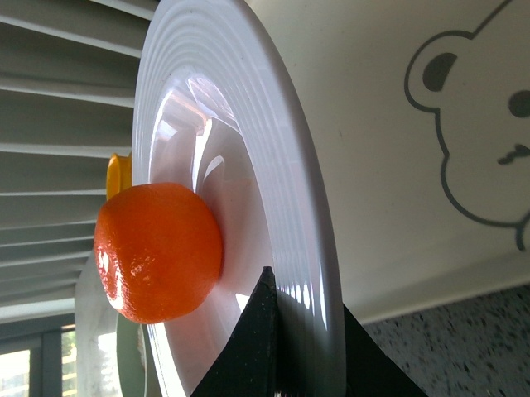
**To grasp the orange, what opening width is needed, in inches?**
2.4

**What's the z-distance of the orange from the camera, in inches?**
5.7

